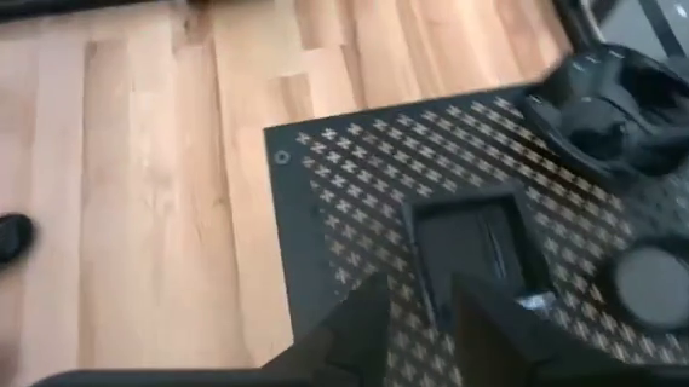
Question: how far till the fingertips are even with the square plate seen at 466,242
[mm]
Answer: 95

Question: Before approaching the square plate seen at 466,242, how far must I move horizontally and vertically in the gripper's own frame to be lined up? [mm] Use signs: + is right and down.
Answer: (32, 28)

